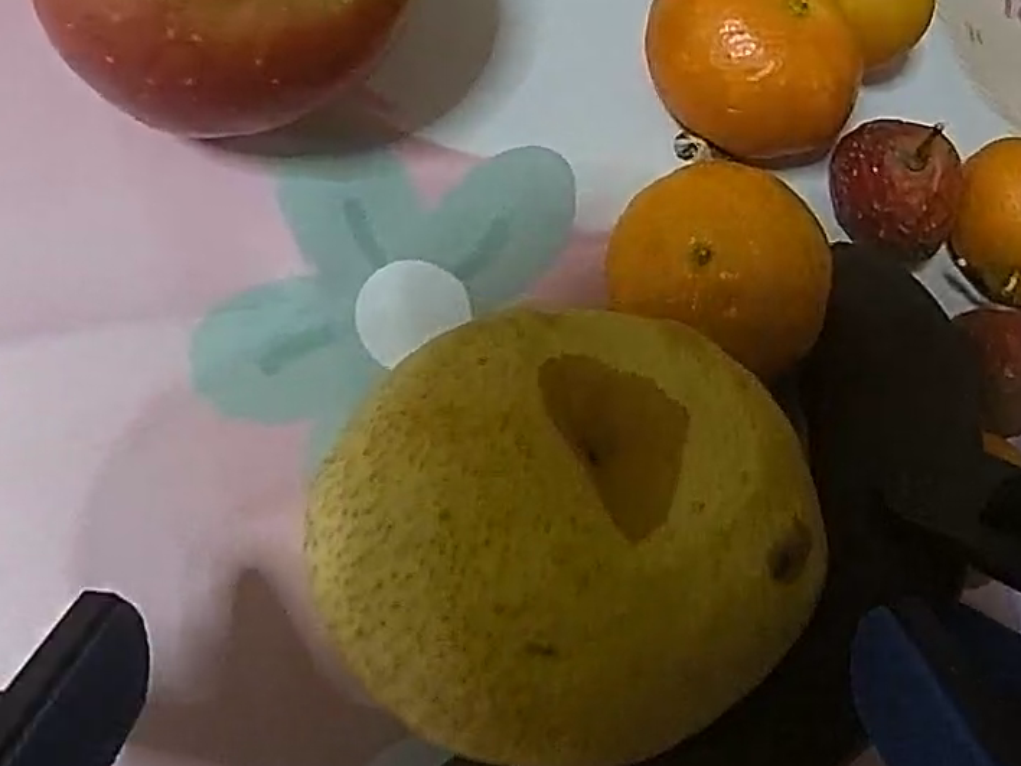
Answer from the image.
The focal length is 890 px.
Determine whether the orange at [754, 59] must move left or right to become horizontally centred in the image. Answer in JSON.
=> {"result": "left"}
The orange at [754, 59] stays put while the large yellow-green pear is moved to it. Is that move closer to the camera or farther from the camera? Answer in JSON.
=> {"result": "farther"}
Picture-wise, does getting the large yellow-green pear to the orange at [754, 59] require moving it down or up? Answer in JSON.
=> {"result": "up"}
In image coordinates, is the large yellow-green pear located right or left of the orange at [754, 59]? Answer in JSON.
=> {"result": "left"}
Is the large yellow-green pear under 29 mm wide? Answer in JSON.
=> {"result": false}
